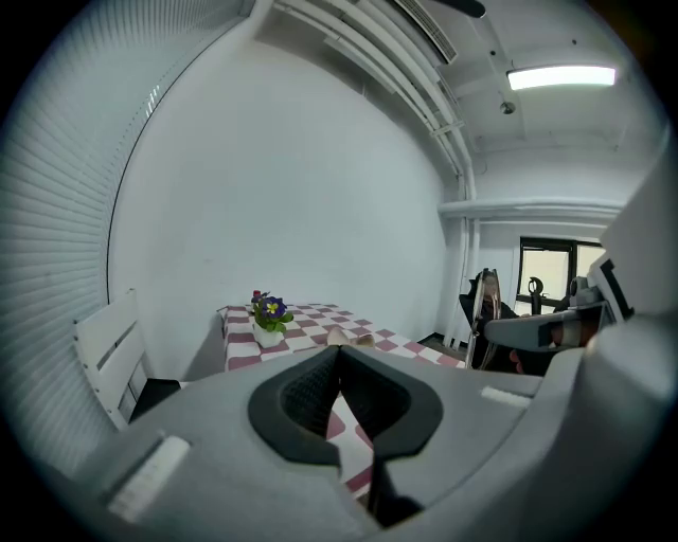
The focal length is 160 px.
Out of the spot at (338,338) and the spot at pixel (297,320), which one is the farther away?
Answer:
the spot at pixel (297,320)
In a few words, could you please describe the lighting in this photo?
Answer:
Bright, even indoor lighting.
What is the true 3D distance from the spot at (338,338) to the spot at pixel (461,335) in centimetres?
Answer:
237 centimeters
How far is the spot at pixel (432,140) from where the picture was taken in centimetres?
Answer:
184 centimeters
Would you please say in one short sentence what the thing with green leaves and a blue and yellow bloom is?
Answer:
It is a flowering plant in a white pot.
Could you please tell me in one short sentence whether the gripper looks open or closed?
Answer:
The gripper looks closed, with its dark fingertips meeting at the far end.
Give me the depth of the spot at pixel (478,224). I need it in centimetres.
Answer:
176 centimeters
